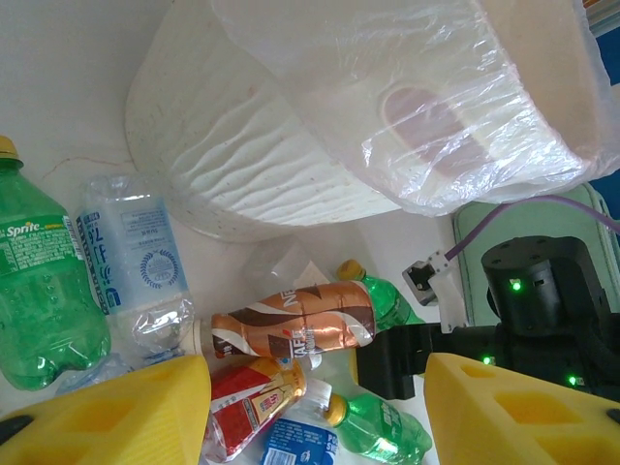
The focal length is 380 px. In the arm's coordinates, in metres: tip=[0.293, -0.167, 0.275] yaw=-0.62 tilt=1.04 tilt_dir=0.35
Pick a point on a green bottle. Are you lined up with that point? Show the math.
Green bottle: pixel (44, 300)
Where the gripper would land if lowered vertically: (90, 371)
Error right in the picture ≈ -0.033 m
Error up in the picture ≈ 0.040 m
Picture right, in the arm's axes = (cos(yaw), sin(yaw)) = (cos(-0.62), sin(-0.62)) = (0.814, -0.581)
Picture up, in the arm's axes = (-sin(yaw), cos(yaw)) = (0.581, 0.814)
Move = error right · picture right + error up · picture up = -0.033 · (0.814, -0.581) + 0.040 · (0.581, 0.814) = (-0.004, 0.052) m
Goal = tip + move = (0.293, -0.167) + (-0.004, 0.052) = (0.289, -0.115) m
Length of the move = √((-0.004)² + 0.052²) = 0.052 m
Lined up (within 0.02 m)? 0.052 ≥ 0.02, so no
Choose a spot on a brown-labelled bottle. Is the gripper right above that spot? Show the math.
Brown-labelled bottle: pixel (295, 329)
Where the gripper would land if lowered vertically: (90, 371)
Error right in the picture ≈ 0.138 m
Error up in the picture ≈ 0.031 m
Picture right, in the arm's axes = (cos(yaw), sin(yaw)) = (cos(-0.62), sin(-0.62)) = (0.814, -0.581)
Picture up, in the arm's axes = (-sin(yaw), cos(yaw)) = (0.581, 0.814)
Move = error right · picture right + error up · picture up = 0.138 · (0.814, -0.581) + 0.031 · (0.581, 0.814) = (0.130, -0.055) m
Goal = tip + move = (0.293, -0.167) + (0.130, -0.055) = (0.423, -0.222) m
Length of the move = √(0.130² + (-0.055)²) = 0.141 m
Lined up (within 0.02 m)? 0.141 ≥ 0.02, so no
